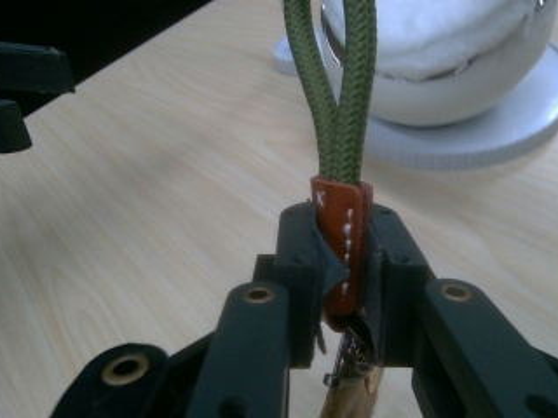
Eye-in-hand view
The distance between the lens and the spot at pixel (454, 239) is 8.2 inches.
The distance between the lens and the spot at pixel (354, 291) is 3.4 inches.
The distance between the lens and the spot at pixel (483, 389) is 1.8 inches.
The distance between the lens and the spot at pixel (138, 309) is 9.3 inches.
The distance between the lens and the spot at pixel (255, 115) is 12.9 inches.
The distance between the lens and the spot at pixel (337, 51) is 8.8 inches.
